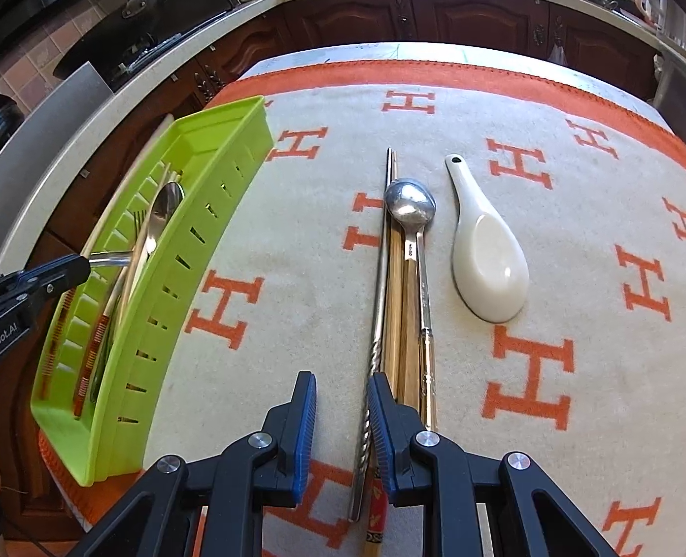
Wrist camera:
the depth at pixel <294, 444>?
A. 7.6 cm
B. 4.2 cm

A

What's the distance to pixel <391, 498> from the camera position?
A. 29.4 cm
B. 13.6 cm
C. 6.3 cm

C

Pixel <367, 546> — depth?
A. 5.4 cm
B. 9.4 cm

B

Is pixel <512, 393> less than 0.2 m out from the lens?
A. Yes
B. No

A

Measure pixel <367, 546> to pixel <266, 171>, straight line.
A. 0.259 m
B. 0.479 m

A

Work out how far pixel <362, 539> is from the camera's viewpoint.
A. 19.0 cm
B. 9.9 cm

B

